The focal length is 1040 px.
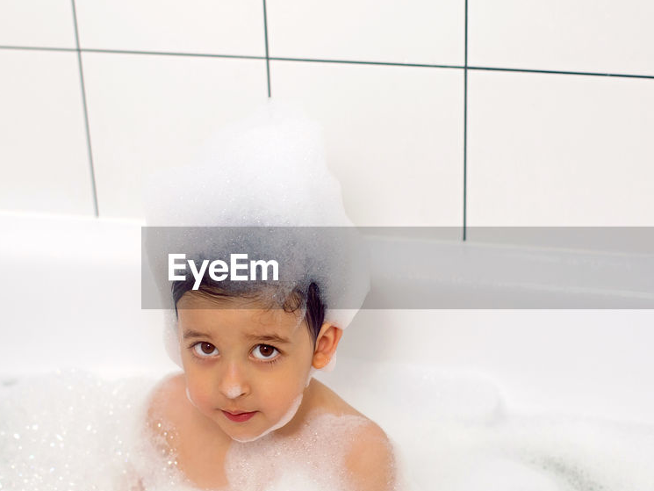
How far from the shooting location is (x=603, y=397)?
55.0 inches

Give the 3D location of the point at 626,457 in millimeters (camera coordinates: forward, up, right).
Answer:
(1342, -272, 384)

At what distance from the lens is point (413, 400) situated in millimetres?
1442

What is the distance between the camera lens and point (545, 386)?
1.42 meters

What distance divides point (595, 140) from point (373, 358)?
42 centimetres

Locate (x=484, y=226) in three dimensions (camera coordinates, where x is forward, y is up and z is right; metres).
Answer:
(1.43, 0.03, 0.21)

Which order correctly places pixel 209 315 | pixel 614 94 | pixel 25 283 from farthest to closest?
pixel 25 283 → pixel 614 94 → pixel 209 315

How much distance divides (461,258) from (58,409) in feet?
1.97

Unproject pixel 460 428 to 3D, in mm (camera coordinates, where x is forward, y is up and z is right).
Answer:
(1408, -247, 180)

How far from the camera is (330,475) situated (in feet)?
3.98

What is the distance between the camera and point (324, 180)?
48.3 inches

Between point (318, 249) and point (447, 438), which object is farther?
point (447, 438)

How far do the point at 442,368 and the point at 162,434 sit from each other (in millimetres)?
400

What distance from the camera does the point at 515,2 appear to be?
130 centimetres

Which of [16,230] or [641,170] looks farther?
[16,230]

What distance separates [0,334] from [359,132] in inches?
25.2

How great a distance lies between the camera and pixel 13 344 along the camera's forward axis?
1.58 m

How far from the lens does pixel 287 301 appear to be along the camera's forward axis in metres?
1.12

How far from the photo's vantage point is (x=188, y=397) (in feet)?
4.28

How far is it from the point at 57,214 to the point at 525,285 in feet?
2.34

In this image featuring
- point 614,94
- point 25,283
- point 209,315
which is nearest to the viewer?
point 209,315

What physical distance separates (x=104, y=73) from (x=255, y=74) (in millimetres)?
230
